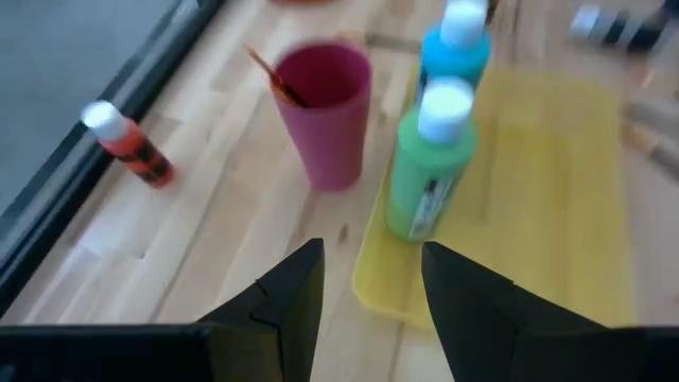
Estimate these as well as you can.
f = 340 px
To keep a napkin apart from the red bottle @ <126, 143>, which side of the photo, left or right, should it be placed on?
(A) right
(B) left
A
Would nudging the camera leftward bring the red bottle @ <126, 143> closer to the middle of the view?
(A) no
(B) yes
B
